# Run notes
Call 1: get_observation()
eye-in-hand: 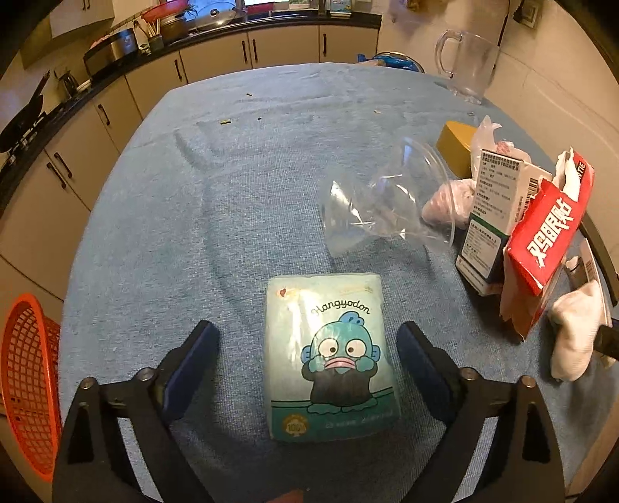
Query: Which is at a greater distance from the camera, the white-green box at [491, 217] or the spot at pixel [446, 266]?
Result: spot at pixel [446, 266]
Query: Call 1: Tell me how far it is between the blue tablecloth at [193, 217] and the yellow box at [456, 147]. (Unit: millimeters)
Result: 225
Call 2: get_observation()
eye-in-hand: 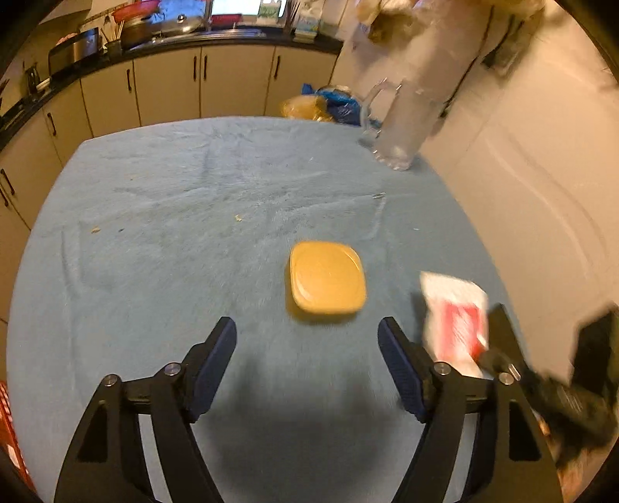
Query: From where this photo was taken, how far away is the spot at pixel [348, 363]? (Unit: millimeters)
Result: 188
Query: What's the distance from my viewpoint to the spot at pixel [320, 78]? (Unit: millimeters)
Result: 1025
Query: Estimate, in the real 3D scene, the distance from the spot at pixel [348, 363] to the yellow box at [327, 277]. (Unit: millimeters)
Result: 77
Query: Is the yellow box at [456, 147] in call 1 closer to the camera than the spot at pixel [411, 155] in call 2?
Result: yes
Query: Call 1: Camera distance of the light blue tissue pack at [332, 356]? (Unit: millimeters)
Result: 87
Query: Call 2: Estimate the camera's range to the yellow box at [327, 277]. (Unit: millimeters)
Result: 194
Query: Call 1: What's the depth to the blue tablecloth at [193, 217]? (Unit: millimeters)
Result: 151
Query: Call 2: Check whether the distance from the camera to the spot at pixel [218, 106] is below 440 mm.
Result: no
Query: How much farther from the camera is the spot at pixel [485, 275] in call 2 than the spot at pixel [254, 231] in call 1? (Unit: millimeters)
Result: 150
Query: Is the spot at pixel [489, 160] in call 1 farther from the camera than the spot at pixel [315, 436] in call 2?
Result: no
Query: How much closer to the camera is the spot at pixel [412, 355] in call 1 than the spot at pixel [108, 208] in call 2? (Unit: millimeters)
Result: 117
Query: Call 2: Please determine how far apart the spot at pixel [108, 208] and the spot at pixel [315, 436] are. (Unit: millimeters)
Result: 321
